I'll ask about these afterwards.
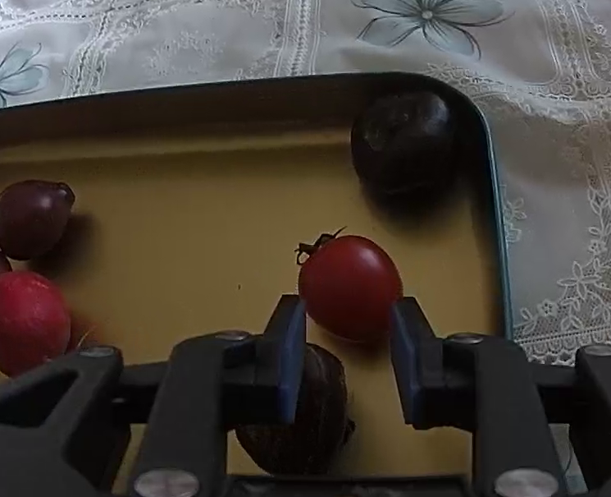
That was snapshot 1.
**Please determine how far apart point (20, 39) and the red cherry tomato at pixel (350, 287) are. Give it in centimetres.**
30.0 centimeters

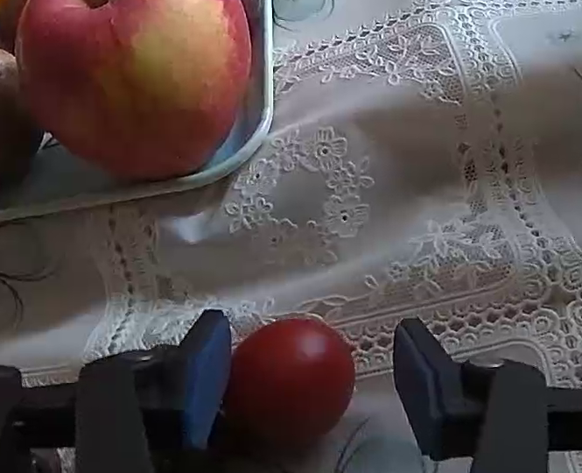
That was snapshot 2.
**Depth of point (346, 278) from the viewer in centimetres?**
19.3 centimeters

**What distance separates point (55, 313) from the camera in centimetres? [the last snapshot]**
22.2 centimeters

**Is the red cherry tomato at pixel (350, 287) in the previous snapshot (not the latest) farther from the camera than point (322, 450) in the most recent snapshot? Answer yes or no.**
Yes

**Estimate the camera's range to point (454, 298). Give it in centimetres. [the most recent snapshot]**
18.4 centimeters

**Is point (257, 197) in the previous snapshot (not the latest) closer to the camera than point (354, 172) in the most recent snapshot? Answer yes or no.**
No

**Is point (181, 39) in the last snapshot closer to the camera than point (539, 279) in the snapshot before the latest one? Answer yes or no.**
Yes

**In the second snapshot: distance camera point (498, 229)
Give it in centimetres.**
19.2 centimeters

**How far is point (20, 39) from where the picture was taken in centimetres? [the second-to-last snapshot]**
35.9 centimeters

